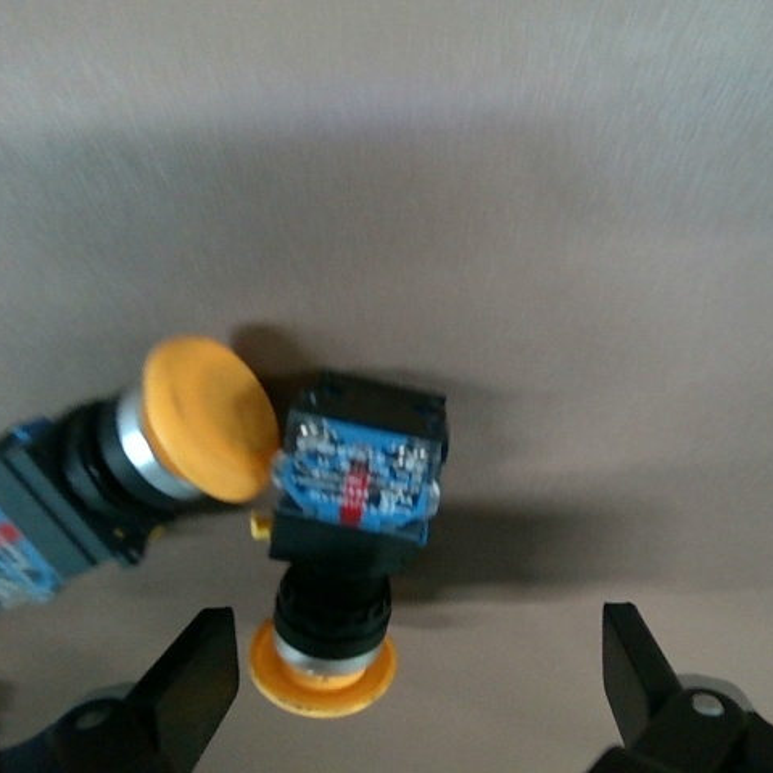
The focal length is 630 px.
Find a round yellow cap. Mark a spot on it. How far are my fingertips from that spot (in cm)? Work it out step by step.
Where the fingertips would meet: at (420, 616), depth ≈ 16.4 cm
Round yellow cap: at (208, 414), depth ≈ 13.2 cm
Ahead = object depth - fingertip depth = 13.2 - 16.4 = -3.2 cm
Right of the fingertips ≈ -4.3 cm
Down from the fingertips ≈ -5.4 cm
Distance = √(ahead² + right² + down²) = √((-3.2)² + (-4.3)² + (-5.4)²) = 7.6 cm
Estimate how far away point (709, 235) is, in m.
0.14
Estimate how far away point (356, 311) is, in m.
0.15
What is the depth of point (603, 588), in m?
0.18
